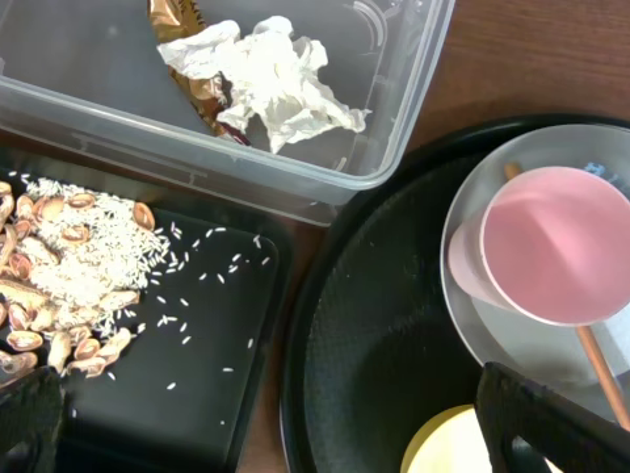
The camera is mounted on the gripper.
estimated depth of the spot at pixel x=293, y=108 (meters) ... 0.27
spatial distance the spot at pixel x=114, y=49 to the spot at pixel x=382, y=283 (meters) ... 0.27
spatial distance the spot at pixel x=324, y=425 to the spot at pixel x=293, y=108 (meters) ... 0.21
the spot at pixel x=382, y=283 depth (meters) ... 0.30
distance camera to the spot at pixel x=406, y=356 (meters) ... 0.29
depth to the spot at pixel x=114, y=49 (meters) ... 0.31
lens-to-spot at pixel x=324, y=425 distance (meters) ... 0.28
